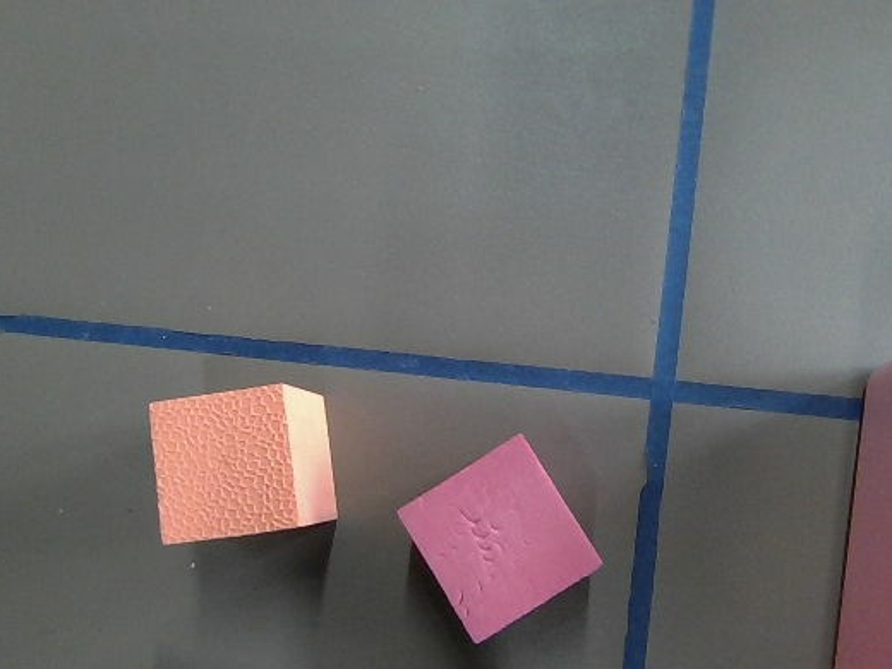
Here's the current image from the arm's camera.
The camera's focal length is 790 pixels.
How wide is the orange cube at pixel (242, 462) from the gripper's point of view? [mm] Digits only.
79

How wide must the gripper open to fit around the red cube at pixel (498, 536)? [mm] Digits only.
60

